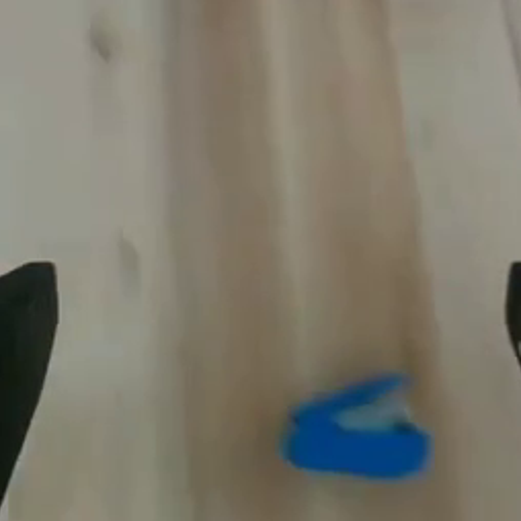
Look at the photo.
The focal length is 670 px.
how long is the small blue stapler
0.038 meters
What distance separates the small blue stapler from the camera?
0.183 meters
